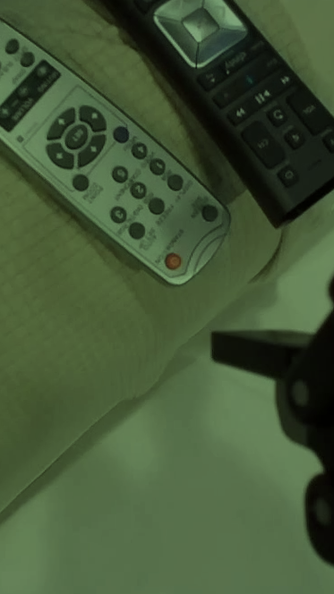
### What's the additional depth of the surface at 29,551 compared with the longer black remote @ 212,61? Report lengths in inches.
7.4in

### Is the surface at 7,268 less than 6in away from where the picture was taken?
no

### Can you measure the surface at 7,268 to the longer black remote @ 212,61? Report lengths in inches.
5.0in

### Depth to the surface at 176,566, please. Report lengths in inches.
19.6in

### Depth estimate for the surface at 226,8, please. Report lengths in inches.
11.4in

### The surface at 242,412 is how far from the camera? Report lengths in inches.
20.7in

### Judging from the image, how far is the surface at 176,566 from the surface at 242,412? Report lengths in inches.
4.9in

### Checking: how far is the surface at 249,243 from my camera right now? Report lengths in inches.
14.2in

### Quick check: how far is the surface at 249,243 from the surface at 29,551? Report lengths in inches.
10.9in

